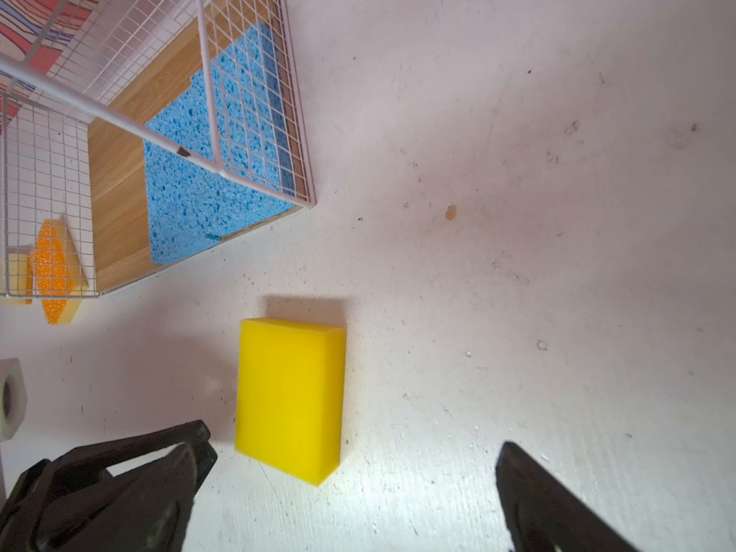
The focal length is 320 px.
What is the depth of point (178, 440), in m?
0.21
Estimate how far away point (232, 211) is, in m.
0.22
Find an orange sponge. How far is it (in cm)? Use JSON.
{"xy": [59, 278], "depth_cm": 38.6}
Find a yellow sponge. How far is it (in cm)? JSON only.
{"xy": [290, 355], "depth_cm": 19.6}
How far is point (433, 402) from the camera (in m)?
0.18
